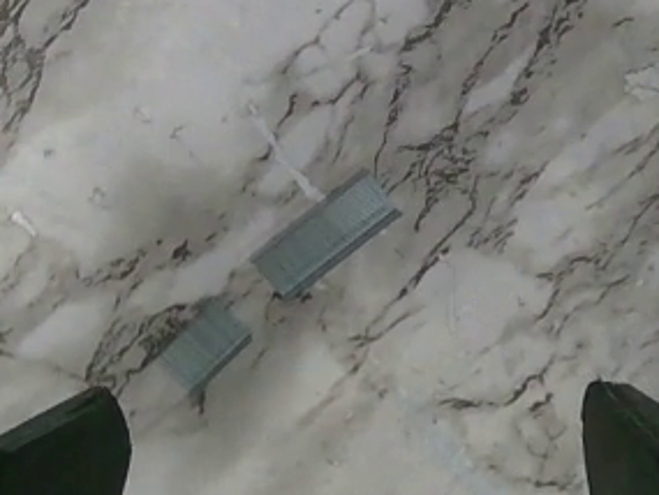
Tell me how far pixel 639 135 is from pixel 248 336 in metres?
0.106

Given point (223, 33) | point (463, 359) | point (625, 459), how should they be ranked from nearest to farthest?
point (625, 459), point (223, 33), point (463, 359)

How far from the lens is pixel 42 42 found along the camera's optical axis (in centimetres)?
19.9

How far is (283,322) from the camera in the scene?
8.52 inches

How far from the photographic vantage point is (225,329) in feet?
0.706

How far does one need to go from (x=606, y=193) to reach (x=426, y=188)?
0.045 metres

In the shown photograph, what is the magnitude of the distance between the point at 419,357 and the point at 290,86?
72mm

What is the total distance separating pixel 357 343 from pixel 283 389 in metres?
0.021

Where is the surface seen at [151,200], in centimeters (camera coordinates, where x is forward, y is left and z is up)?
(20.8, 4.0, 1.0)

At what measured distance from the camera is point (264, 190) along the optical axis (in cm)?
21.0

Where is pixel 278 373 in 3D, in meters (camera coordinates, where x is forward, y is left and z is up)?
(0.219, 0.012, -0.030)

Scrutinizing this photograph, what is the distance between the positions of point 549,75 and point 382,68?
0.039 m

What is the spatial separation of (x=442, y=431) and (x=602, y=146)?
3.17 inches

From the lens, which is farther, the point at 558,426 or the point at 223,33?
the point at 558,426

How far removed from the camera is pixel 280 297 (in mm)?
215

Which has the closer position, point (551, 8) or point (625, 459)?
point (625, 459)

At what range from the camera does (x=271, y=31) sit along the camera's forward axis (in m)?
0.203

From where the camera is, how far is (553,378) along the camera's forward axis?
0.742ft

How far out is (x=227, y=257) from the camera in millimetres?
212

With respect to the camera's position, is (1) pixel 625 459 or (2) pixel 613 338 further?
(2) pixel 613 338

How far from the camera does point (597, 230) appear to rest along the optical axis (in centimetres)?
22.0

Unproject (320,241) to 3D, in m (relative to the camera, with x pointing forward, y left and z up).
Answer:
(0.212, 0.002, 0.001)

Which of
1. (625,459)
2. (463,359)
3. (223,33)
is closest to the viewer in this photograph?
(625,459)
